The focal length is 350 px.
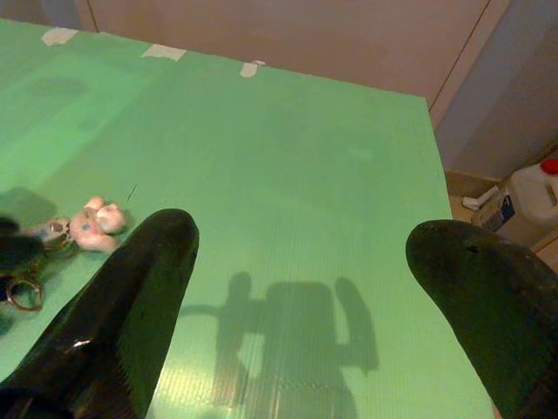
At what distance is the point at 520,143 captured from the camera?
94.1cm

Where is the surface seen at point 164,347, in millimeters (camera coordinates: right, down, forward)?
(-26, 33, 81)

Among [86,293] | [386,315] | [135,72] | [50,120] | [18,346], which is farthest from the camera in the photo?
[135,72]

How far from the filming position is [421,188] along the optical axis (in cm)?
35.6

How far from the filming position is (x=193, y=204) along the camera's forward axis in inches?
11.91

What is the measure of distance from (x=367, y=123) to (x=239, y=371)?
1.038 ft

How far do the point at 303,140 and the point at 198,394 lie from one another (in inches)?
10.45

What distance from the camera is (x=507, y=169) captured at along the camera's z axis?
1004 millimetres

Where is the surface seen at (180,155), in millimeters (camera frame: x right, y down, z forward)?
(-95, -48, 342)

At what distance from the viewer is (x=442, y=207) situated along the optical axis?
0.342 m

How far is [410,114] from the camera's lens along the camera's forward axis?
0.450 m

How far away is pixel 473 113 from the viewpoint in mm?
901

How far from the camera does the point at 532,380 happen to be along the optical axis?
0.206 ft

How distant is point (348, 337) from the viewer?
24.1 cm

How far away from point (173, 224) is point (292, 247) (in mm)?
202

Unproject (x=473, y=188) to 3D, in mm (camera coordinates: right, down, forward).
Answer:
(590, -54, 1065)

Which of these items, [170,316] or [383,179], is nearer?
[170,316]

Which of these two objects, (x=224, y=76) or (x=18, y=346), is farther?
(x=224, y=76)

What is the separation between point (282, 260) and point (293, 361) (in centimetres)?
7.7

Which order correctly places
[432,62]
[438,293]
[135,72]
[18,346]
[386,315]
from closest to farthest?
[438,293], [18,346], [386,315], [135,72], [432,62]

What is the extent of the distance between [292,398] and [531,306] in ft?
0.597

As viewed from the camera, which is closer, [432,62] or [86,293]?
[86,293]

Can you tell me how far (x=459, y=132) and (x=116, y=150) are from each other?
0.894m
